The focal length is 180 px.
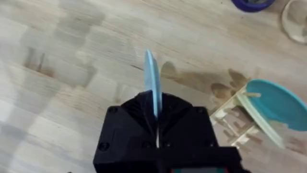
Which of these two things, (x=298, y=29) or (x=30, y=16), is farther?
(x=30, y=16)

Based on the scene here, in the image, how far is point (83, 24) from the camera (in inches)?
15.72

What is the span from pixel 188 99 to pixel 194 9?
19.6 cm

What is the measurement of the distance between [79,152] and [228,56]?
38.9cm

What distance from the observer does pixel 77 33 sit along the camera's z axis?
40.0cm

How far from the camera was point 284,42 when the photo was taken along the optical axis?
0.367 meters

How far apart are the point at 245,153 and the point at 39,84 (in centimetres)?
47.8

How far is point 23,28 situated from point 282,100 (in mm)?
549

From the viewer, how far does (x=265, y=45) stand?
14.56 inches

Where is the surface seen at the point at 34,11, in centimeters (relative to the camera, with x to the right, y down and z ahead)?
(-28.2, -16.8, 40.8)

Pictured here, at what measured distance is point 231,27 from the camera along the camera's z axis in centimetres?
37.5

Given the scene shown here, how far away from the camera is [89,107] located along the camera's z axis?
0.394 m

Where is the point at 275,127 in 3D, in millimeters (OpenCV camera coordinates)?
(251, 91, 367)

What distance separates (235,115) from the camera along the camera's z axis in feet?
1.219

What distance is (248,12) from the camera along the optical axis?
0.373m

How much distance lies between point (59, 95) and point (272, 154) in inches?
18.84

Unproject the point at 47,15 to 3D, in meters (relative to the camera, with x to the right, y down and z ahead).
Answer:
(-0.251, -0.158, 0.406)

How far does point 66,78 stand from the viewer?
399 millimetres

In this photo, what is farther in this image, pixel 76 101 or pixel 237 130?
pixel 76 101

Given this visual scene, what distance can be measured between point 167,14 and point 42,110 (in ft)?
1.170

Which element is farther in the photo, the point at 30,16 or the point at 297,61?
the point at 30,16
